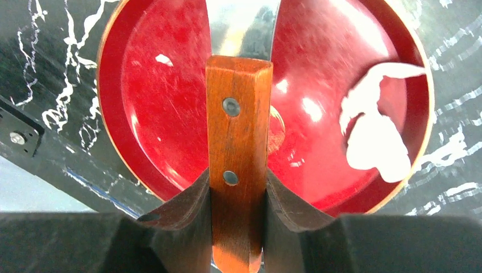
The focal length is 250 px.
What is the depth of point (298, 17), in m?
0.188
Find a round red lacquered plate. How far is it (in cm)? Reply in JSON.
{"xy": [339, 36], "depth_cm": 19.0}
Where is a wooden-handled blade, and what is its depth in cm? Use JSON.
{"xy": [238, 76], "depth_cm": 7.5}
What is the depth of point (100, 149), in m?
0.321
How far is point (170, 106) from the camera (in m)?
0.256
